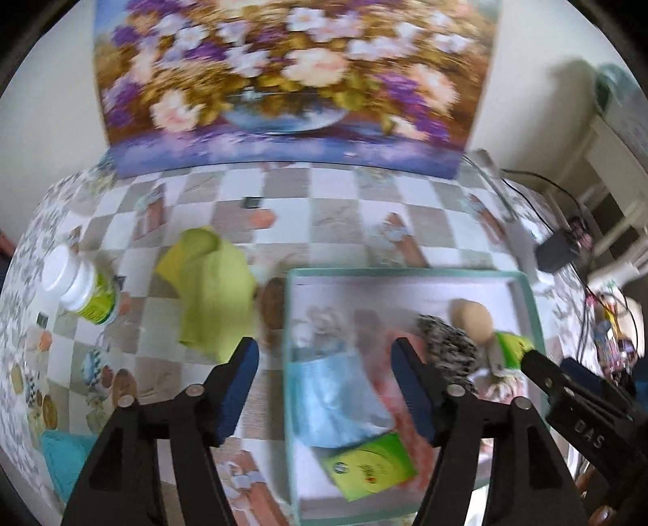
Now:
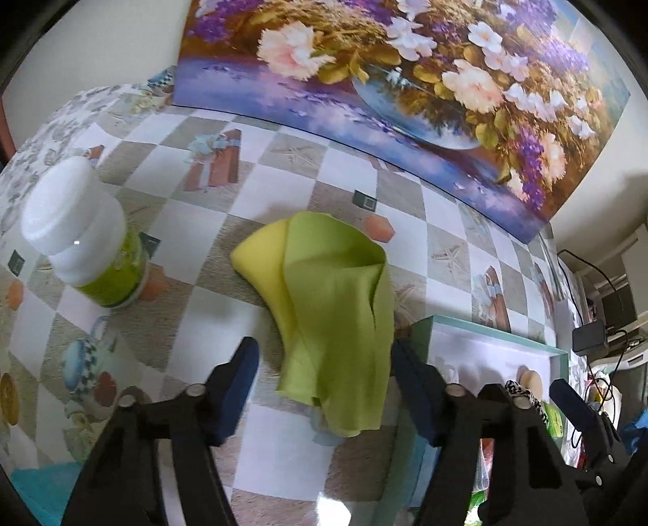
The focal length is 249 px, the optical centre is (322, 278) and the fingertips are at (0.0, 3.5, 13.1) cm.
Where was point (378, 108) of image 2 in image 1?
[249, 125]
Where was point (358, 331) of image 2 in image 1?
[204, 298]
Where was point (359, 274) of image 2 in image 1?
[204, 260]
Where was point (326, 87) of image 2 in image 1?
[208, 127]
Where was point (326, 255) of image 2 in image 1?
[197, 254]
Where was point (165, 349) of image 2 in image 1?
[135, 340]
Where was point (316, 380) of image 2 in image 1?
[196, 335]
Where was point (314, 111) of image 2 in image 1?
[209, 147]
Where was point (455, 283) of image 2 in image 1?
[341, 239]
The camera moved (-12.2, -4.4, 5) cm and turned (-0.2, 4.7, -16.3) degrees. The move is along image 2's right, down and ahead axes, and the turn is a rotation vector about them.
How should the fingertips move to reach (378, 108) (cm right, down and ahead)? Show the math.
Same point in image 1: (249, 125)
Lens distortion: too large to triangulate
Depth ~ 22.7 cm
Right of the camera ~ 6.2 cm
Down from the camera ~ -19.0 cm
Offset = (right, down, depth) - fingertips = (6.2, -19.0, 22.7) - (0.0, 3.5, 13.1) = (6.2, -22.5, 9.6) cm
Between the fingers? no
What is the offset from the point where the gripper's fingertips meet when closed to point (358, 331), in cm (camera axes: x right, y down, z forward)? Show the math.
Same point in image 1: (204, 298)
Lens distortion: too large to triangulate
Depth ~ 12.1 cm
Right of the camera = (x - centre x) * depth / focal length = (358 - 322) * 12.1 / 249 = 1.7 cm
Down from the camera = (y - centre y) * depth / focal length = (331 - 278) * 12.1 / 249 = 2.6 cm
Offset = (right, down, depth) - fingertips = (1.7, 2.6, 12.1) - (0.0, 3.5, 13.1) = (1.7, -0.9, -1.0) cm
Between the fingers? maybe
